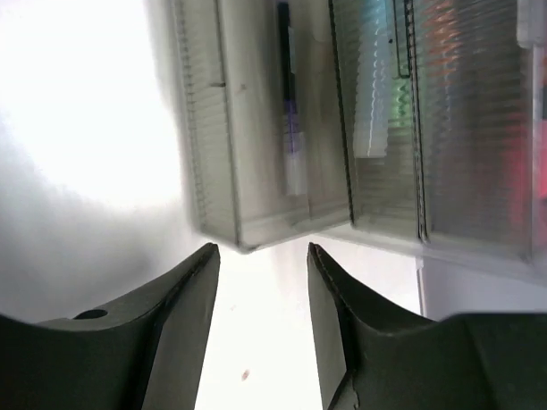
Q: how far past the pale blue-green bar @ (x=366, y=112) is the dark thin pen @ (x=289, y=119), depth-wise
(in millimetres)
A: 66 millimeters
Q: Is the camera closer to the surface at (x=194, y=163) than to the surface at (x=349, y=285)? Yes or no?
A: No
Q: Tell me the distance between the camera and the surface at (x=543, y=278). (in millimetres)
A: 139 millimeters
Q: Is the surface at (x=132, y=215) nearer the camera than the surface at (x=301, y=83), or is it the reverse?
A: The surface at (x=132, y=215)
